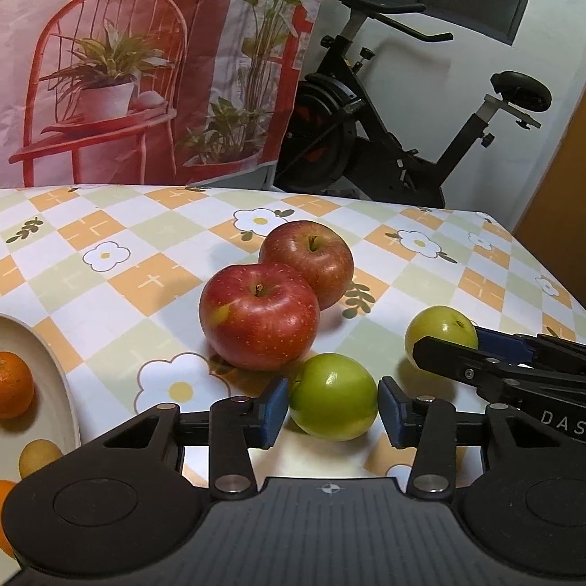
> What's the depth to the exercise bike, in cm?
120 cm
> width check, the dark red apple located at column 259, row 312 vs 4.2 cm: is it wider
yes
